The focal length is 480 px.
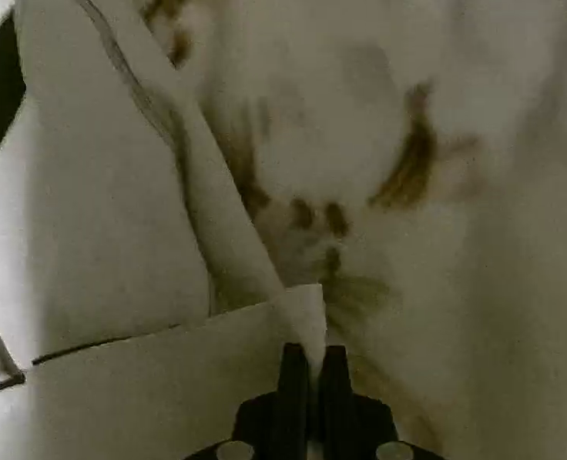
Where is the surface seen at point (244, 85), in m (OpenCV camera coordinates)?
(-0.014, -0.049, 0.159)

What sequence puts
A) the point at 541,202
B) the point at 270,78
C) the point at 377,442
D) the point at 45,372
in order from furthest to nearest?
the point at 45,372 > the point at 270,78 > the point at 541,202 > the point at 377,442

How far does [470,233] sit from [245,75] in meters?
0.091

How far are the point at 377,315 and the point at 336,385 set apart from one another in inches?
1.58

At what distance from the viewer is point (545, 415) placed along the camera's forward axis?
0.107 m

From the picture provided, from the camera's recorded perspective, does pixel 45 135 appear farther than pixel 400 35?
Yes

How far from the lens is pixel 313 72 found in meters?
0.146

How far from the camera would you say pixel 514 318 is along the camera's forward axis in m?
0.114

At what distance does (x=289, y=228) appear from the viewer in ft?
0.491

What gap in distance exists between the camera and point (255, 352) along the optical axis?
0.459ft

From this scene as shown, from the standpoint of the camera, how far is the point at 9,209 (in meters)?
0.232

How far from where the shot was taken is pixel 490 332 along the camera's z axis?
117mm

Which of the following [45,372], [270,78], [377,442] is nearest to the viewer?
[377,442]

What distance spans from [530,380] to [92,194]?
0.569 ft

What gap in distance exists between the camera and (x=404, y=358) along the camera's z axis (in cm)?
13.0

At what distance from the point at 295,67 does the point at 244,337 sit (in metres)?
0.086

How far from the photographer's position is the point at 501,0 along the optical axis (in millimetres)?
115

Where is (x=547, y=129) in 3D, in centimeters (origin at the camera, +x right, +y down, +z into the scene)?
(6.8, -2.6, 11.0)

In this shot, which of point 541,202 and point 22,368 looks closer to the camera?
point 541,202

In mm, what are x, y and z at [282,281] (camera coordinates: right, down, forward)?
(0, 16, 149)

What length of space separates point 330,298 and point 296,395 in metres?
0.049

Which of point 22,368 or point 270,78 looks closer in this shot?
point 270,78

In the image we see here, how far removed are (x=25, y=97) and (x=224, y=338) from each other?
0.182 m
